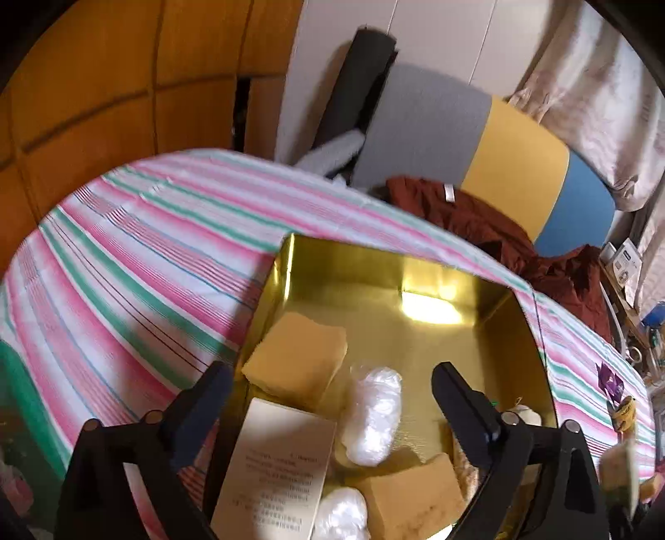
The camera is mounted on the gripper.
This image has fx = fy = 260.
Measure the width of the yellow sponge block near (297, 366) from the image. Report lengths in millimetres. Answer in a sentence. A grasp on the yellow sponge block near (297, 366) requires a jaw opening of about 57 millimetres.
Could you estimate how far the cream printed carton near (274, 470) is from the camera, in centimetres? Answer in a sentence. Seen from the camera, the cream printed carton near (274, 470) lies at a depth of 10.5 centimetres.
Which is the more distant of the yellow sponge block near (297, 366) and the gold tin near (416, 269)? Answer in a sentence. Comparing how far the yellow sponge block near (297, 366) and the gold tin near (416, 269) are from the camera, the farther is the gold tin.
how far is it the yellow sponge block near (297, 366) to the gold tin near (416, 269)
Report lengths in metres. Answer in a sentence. The distance from the yellow sponge block near (297, 366) to the gold tin near (416, 269) is 0.165 metres.
